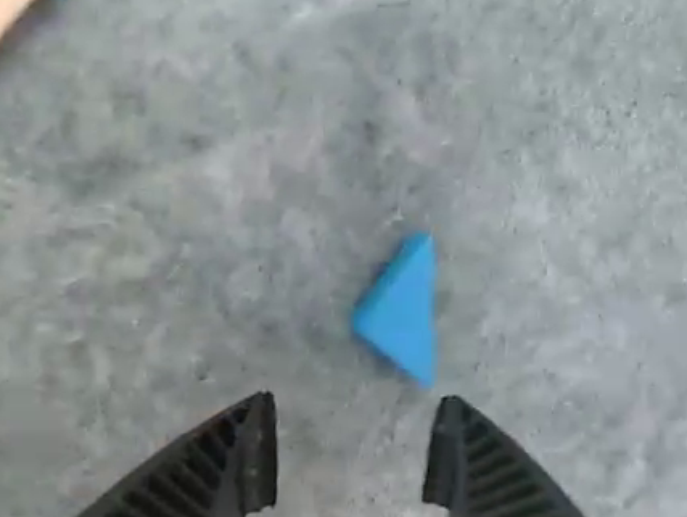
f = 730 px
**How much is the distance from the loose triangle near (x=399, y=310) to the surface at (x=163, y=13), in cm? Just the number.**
10.2

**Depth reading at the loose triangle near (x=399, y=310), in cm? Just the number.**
21.4

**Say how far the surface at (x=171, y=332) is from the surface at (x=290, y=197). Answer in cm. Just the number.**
4.8

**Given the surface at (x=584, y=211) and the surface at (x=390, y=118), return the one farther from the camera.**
surface at (x=584, y=211)

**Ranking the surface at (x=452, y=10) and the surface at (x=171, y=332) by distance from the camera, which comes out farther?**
surface at (x=452, y=10)

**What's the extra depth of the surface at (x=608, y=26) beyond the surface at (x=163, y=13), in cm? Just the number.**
8.1

